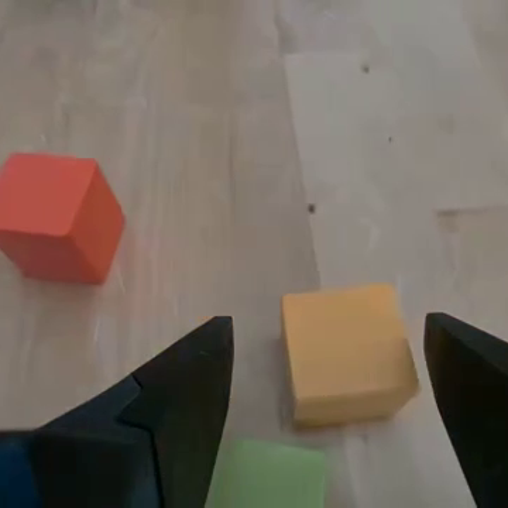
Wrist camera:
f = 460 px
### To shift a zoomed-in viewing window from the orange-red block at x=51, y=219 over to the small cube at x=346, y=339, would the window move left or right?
Right

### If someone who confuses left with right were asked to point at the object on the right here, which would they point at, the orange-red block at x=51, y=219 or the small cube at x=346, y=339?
The orange-red block

